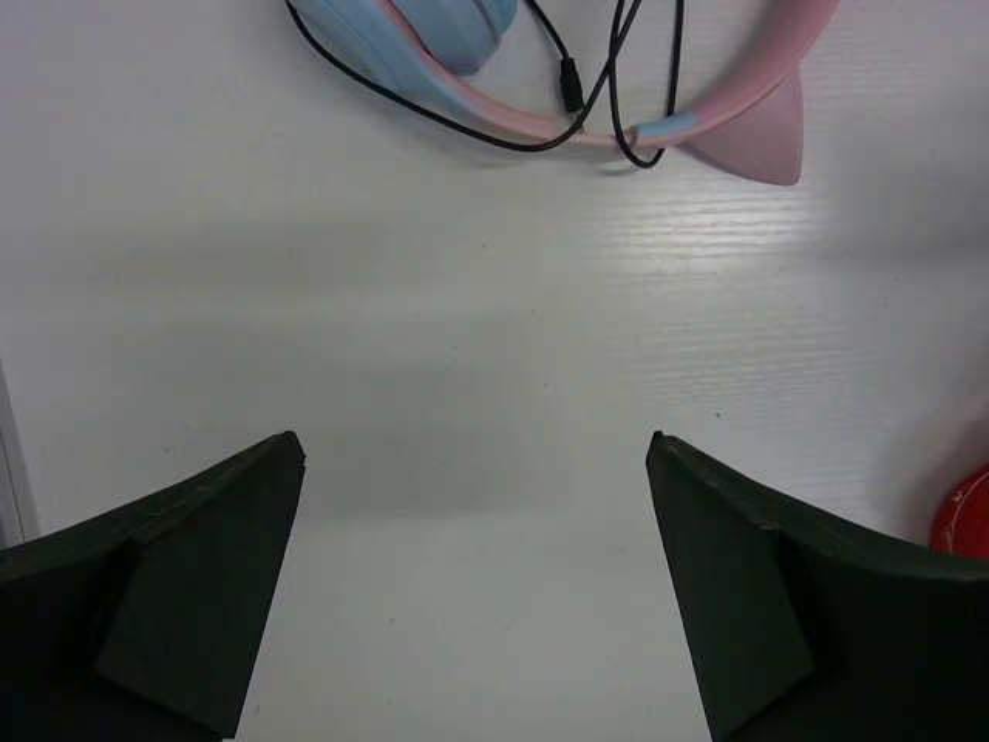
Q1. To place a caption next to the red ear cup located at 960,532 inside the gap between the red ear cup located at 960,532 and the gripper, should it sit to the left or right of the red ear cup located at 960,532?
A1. Left.

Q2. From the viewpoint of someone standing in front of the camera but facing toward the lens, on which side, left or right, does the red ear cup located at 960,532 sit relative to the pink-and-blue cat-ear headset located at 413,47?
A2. Left.

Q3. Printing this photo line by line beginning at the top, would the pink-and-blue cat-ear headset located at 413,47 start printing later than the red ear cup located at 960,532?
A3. No.

